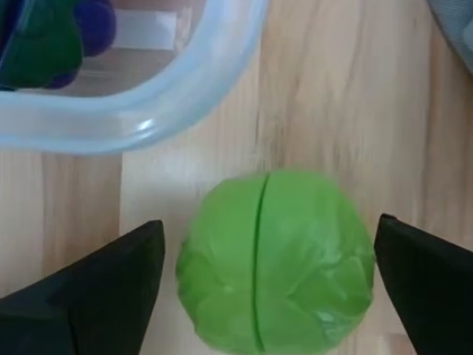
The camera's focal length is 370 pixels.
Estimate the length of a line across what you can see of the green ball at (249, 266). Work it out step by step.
Actual size ≈ 4.8 cm
Opposite edges: (176, 272), (373, 256)
Size in the image = √((373 − 176)² + (272 − 256)²) = 198 px
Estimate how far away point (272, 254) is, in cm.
8.0
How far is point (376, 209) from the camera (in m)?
0.116
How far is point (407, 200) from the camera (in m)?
0.116
